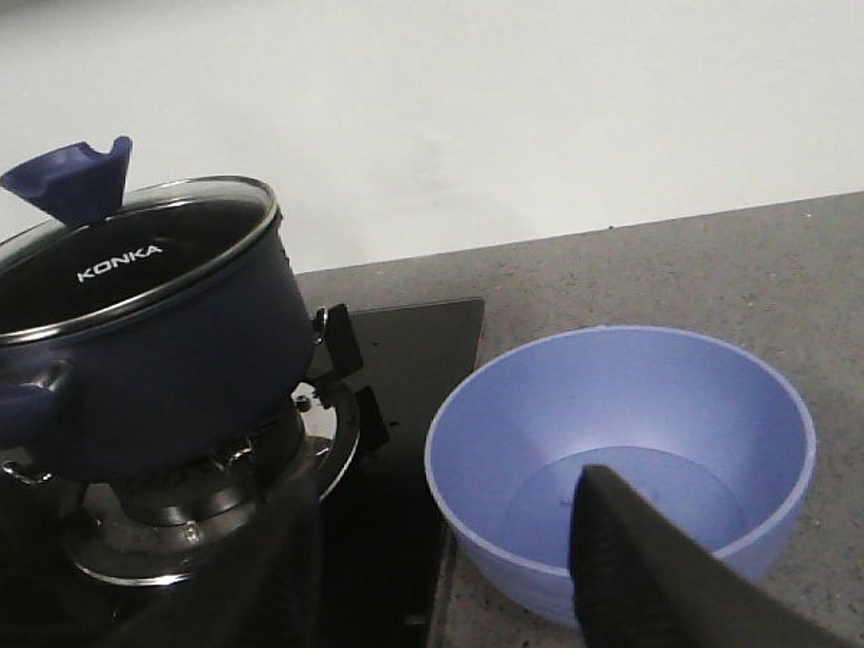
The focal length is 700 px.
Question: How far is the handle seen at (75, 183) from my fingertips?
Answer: 0.306 m

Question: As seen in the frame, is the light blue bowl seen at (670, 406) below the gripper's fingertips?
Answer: no

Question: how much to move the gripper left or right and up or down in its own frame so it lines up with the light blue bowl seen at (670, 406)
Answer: 0.113 m right, 0.088 m down

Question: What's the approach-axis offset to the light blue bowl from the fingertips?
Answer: 0.215 m

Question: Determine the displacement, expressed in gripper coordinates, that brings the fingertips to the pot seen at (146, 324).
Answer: 0.125 m left, 0.032 m down, 0.184 m forward

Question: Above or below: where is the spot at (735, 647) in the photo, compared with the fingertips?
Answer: below

